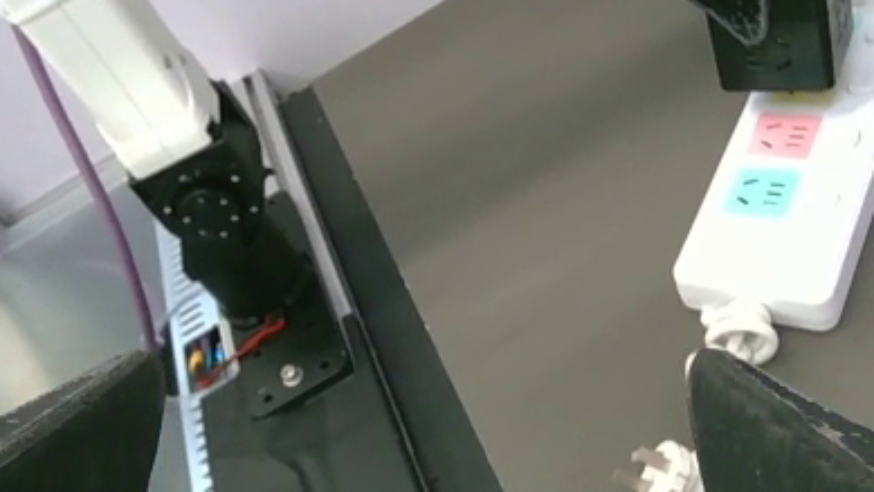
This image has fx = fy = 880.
Q: Of left or right, which half of the picture contains the plug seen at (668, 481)?
A: right
Q: Would rotating the camera to the right push the power strip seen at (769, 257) further from the centre of view?
A: no
Q: From the camera's view, which way should the gripper move to reach the plug: right or left?
A: right
